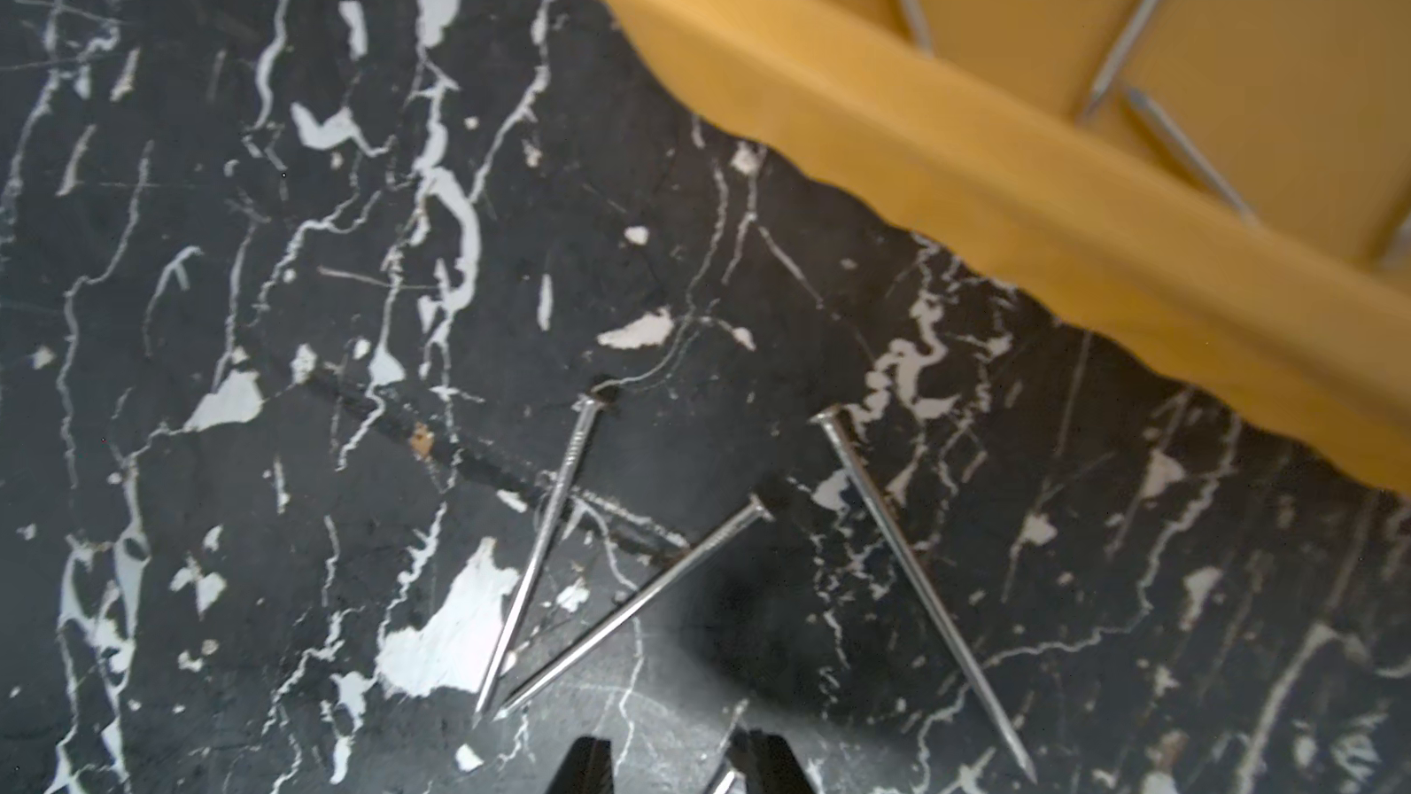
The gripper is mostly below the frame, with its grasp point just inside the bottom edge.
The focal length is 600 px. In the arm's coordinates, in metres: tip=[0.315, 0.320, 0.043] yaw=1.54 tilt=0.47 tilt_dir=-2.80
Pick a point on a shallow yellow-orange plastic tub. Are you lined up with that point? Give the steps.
Shallow yellow-orange plastic tub: at (1322, 55)
Where the gripper would land: (707, 686)
Error right in the image ≈ 0.097 m
Error up in the image ≈ 0.105 m
Image right, in the arm's axes = (cos(yaw), sin(yaw)) = (cos(1.54), sin(1.54)) = (0.031, 1.000)
Image up, in the arm's axes = (-sin(yaw), cos(yaw)) = (-1.000, 0.031)
Move = error right × image right + error up × image up = 0.097 × (0.031, 1.000) + 0.105 × (-1.000, 0.031) = (-0.102, 0.100) m
New position = tip + move = (0.315, 0.320) + (-0.102, 0.100) = (0.213, 0.420) m
Distance to move = √((-0.102)² + 0.100²) = 0.143 m
Lined up (within 0.02 m)? 0.143 ≥ 0.02, so no
